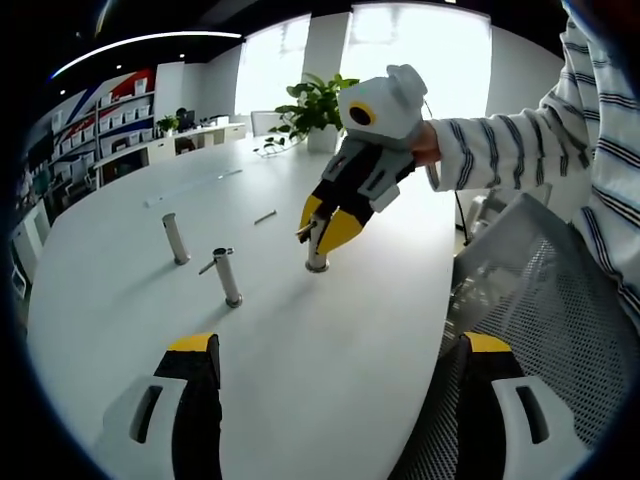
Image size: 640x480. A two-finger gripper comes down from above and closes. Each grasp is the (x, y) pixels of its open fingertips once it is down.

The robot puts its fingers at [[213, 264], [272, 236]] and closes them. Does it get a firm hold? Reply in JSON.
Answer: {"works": false, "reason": "misses"}

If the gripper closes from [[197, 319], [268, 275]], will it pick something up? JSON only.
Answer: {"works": false, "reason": "misses"}

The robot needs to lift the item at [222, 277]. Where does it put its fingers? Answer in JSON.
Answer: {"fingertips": [[204, 309], [241, 257]]}

